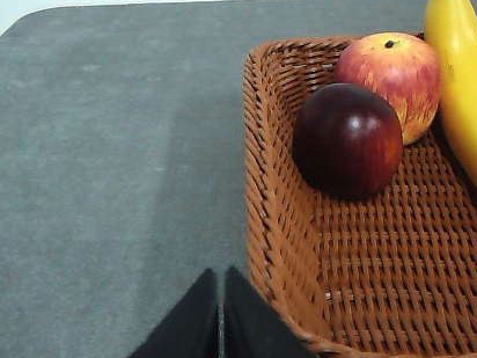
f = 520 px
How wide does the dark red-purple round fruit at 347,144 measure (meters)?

Close to 0.062 meters.

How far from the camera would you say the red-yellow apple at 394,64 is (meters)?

About 0.327 meters.

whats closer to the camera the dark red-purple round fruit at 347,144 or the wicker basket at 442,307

The wicker basket is closer.

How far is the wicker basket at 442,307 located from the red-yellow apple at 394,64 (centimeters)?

Straight line: 15.0 centimeters.

